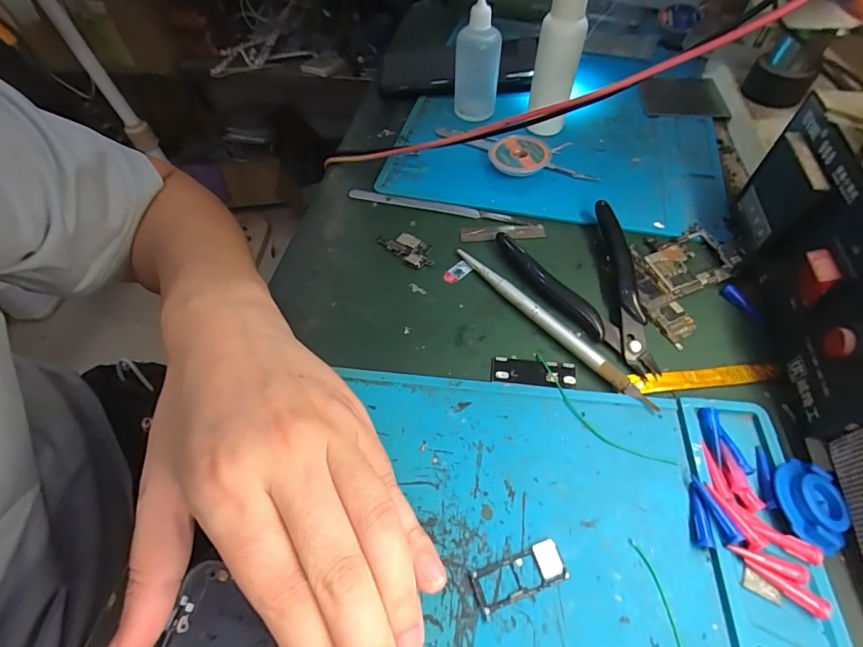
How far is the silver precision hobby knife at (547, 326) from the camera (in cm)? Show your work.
Edge pixels: (459, 249), (658, 413)
Real size across the line of sight ≈ 14.6 cm
Apparent size = √((658 − 459)² + (413 − 249)²) = 258 px
Focal length ≈ 420 px
Distance = focal length × real size / apparent size = 420 × 14.6 / 258 = 23.8 cm
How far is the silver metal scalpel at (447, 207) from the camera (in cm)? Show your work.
Edge pixels: (348, 192), (525, 222)
Real size across the line of sight ≈ 12.8 cm
Apparent size = √((525 − 348)² + (222 − 192)²) = 180 px
Distance = focal length × real size / apparent size = 420 × 12.8 / 180 = 29.9 cm
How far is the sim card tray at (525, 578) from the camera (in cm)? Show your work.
Edge pixels: (474, 597), (561, 557)
Real size across the line of sight ≈ 3.9 cm
Apparent size = √((561 − 474)² + (597 − 557)²) = 96 px
Distance = focal length × real size / apparent size = 420 × 3.9 / 96 = 17.1 cm
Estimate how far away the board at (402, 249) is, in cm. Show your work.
Edge pixels: (382, 237), (425, 267)
Real size across the line of sight ≈ 3.5 cm
Apparent size = √((425 − 382)² + (267 − 237)²) = 52 px
Distance = focal length × real size / apparent size = 420 × 3.5 / 52 = 28.3 cm
